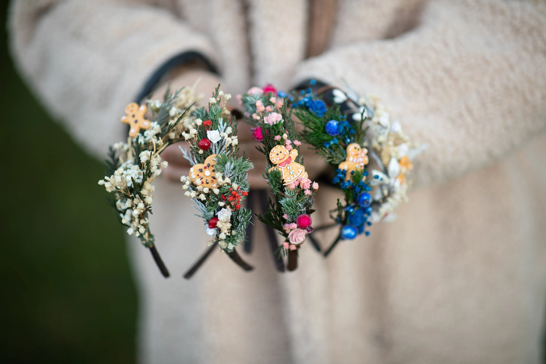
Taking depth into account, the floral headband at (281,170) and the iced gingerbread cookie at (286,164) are 5 mm apart.
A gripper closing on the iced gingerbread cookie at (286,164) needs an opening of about 26 mm.
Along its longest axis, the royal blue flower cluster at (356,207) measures 51 mm.
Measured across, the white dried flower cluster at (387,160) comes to 45 mm.
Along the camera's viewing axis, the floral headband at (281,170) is 259 mm out.
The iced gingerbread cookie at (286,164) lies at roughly 260 mm from the camera.
